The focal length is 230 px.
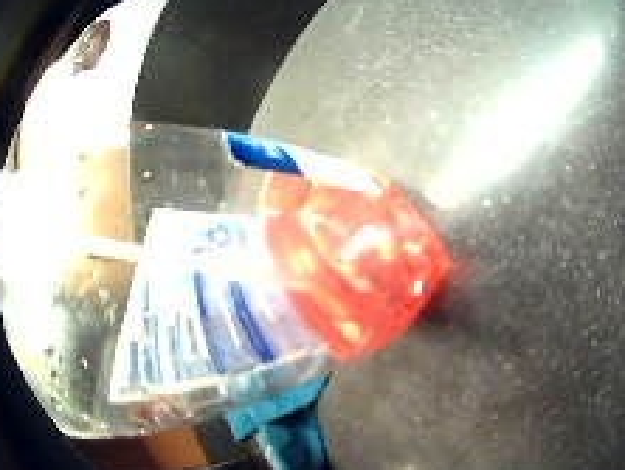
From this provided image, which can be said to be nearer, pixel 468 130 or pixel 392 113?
pixel 468 130

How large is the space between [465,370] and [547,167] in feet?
0.334

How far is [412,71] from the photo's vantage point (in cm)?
11.0

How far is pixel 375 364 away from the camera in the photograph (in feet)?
0.422

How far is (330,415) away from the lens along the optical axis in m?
0.166

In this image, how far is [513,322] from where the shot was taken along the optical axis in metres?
0.066

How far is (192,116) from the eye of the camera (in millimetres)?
304

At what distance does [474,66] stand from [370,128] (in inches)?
3.03

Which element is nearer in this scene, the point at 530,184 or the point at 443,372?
the point at 530,184

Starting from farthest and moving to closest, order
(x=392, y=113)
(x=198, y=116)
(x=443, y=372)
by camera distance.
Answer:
1. (x=198, y=116)
2. (x=392, y=113)
3. (x=443, y=372)

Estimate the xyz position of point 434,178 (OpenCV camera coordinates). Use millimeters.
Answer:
(60, -29, 102)

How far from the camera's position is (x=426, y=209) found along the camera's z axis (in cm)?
10.6

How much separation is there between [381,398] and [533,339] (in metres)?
0.103

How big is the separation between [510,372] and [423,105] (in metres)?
0.146

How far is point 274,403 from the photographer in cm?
19.5

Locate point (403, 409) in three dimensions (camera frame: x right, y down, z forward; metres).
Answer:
(0.052, 0.109, 0.108)

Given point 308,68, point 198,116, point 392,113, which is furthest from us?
point 198,116

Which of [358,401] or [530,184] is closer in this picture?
[530,184]

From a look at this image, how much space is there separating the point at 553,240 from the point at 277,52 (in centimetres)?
35.9

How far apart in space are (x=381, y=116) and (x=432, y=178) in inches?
2.25

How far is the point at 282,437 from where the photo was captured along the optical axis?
189 millimetres

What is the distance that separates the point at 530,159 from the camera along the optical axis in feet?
0.205

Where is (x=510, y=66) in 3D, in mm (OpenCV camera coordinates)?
(91, -85, 62)
